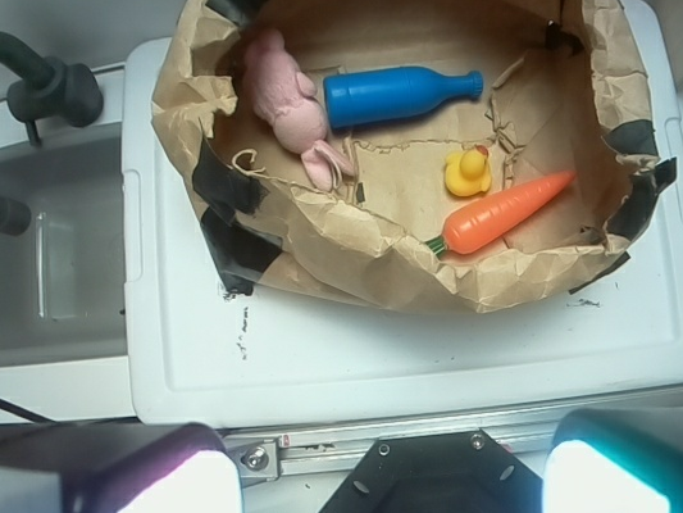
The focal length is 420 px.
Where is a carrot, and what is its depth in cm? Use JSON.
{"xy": [510, 210], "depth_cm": 27.9}
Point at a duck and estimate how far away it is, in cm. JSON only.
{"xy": [465, 175], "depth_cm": 28.4}
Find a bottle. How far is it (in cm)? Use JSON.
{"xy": [401, 94], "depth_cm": 27.9}
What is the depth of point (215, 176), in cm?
19.7
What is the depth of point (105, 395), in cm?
30.5
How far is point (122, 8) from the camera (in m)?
0.290
